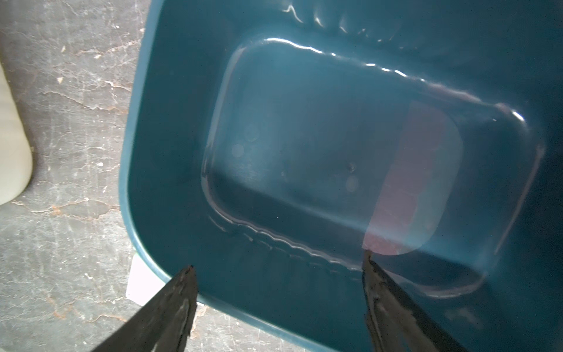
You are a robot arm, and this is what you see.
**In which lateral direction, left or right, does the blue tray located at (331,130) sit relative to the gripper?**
right

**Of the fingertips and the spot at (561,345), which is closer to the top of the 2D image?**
the fingertips

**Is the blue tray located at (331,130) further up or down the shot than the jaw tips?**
up

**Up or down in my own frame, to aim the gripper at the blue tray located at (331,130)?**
up

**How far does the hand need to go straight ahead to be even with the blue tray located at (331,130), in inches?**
3 inches

